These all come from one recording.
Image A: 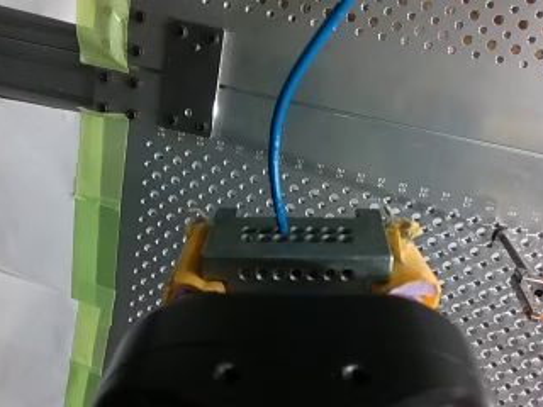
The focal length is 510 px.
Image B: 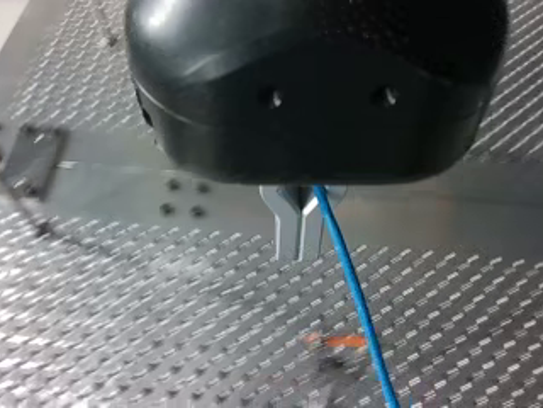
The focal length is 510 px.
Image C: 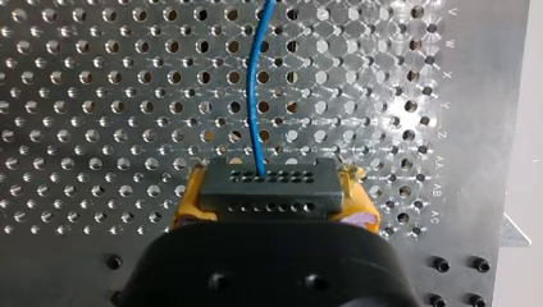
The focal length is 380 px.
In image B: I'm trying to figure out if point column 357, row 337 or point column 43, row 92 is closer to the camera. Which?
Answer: point column 357, row 337
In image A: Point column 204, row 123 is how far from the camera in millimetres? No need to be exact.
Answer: 514
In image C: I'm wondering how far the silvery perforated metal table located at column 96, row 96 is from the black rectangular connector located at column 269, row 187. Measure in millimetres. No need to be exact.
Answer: 207
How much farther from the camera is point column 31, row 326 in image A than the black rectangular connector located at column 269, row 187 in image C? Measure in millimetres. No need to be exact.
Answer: 539
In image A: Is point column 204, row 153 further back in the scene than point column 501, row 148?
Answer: yes
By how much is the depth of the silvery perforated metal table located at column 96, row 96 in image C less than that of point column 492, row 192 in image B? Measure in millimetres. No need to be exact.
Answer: 247
